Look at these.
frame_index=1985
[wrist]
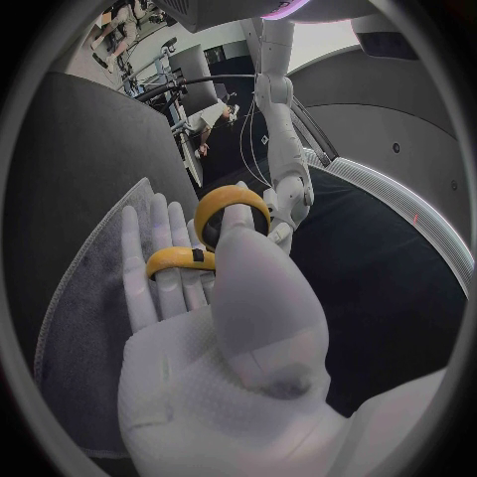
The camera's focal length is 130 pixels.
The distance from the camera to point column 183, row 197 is 18 inches.
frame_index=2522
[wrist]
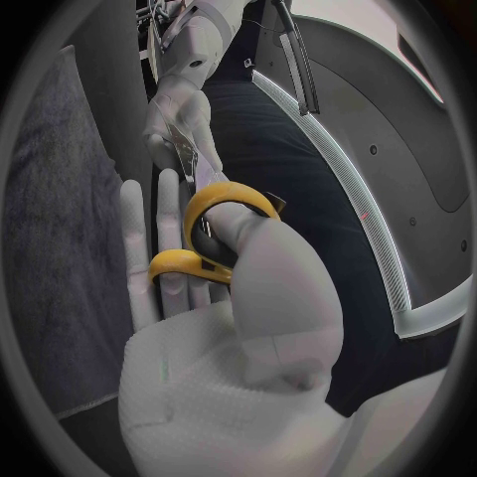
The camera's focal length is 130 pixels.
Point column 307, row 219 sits 37 inches from the camera.
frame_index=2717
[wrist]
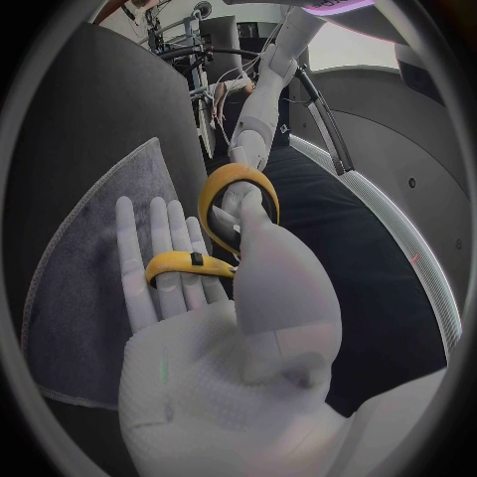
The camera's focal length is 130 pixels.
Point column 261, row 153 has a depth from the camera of 12 inches.
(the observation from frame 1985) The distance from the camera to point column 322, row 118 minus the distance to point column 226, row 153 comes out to -47 inches.
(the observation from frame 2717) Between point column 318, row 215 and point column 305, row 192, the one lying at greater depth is point column 305, row 192.
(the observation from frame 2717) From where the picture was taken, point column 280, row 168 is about 74 inches away.
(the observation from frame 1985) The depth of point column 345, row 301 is 24 inches.
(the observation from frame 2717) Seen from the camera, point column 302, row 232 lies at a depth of 42 inches.
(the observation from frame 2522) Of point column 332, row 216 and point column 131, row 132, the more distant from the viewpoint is point column 332, row 216.
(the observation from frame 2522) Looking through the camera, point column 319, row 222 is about 37 inches away.
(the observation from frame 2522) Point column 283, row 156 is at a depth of 45 inches.
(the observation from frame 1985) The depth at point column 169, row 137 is 18 inches.
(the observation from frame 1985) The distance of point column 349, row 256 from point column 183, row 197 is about 43 inches.
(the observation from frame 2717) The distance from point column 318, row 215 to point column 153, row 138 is 53 inches.
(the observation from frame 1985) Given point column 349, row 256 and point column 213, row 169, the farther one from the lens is point column 213, row 169.
